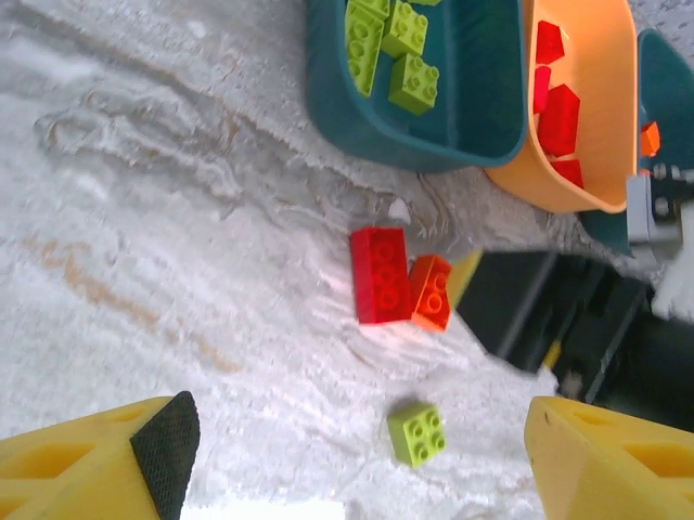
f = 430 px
For the orange brick at x=429, y=273 to end up where the lime green lego at x=415, y=428 is, the camera-frame move is 0.013 m to the left, 0.103 m down and 0.020 m back.
Along the image's vertical axis, the orange brick at x=429, y=273 is displaced from the lime green brick at x=406, y=26 in this direction: down.
